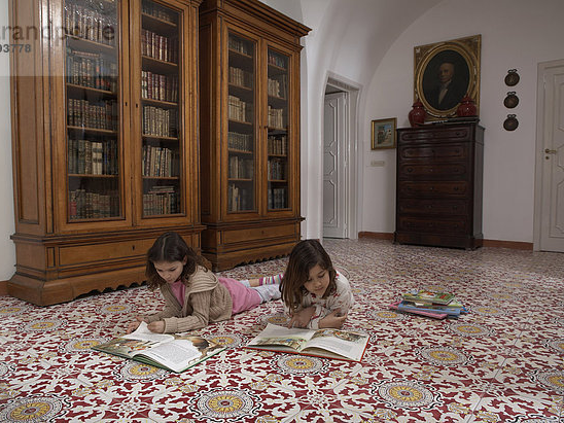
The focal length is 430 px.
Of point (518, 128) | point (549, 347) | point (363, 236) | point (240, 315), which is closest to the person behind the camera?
point (549, 347)

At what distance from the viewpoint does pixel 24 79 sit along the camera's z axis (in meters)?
2.90

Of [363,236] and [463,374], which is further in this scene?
[363,236]

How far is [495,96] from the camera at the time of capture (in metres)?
5.99

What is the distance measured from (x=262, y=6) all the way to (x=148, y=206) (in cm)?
238

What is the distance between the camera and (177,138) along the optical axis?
3653 millimetres

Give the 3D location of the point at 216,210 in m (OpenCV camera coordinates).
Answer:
(-0.62, -0.01, 4.01)

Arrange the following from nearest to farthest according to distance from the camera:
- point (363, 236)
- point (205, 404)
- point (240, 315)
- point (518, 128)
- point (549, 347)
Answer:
point (205, 404)
point (549, 347)
point (240, 315)
point (518, 128)
point (363, 236)

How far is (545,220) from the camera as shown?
5715mm

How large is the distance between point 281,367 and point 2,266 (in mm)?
2404

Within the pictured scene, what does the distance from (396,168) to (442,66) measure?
1664 mm

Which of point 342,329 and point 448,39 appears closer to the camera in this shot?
point 342,329

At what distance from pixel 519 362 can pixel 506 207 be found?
4620 mm

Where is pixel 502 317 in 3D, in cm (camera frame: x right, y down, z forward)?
(132, 64, 260)

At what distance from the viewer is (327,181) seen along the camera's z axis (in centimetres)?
731

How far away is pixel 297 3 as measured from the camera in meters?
5.39

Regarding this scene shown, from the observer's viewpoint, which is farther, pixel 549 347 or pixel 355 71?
pixel 355 71

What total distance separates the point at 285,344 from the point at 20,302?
2.04 m

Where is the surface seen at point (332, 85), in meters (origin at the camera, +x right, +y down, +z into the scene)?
(0.79, -1.94, 6.63)

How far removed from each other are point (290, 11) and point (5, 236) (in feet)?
13.5

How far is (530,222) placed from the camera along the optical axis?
5.82 meters

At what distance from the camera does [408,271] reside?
416cm

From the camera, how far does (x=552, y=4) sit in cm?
556
